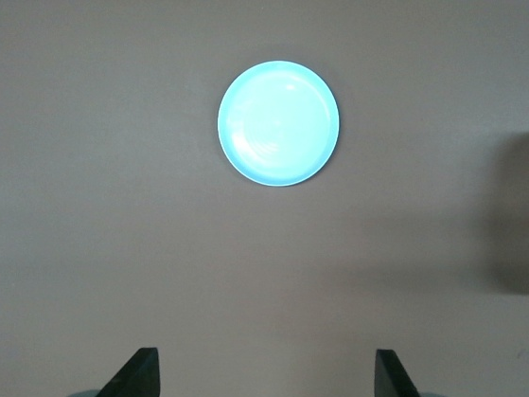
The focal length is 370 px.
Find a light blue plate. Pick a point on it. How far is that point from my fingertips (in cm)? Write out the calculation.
Where the fingertips would meet: at (266, 370), depth: about 16.4 cm
Light blue plate: at (279, 116), depth: about 56.6 cm
Forward = object depth - fingertip depth = 56.6 - 16.4 = 40.2 cm
Right of the fingertips: about -0.5 cm
Down from the fingertips: about -24.0 cm
Distance = sqrt(forward^2 + right^2 + down^2) = sqrt(40.2^2 + (-0.5)^2 + (-24.0)^2) = 46.8 cm
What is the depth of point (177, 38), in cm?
56.2
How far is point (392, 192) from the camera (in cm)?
58.0
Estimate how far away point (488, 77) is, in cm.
54.6
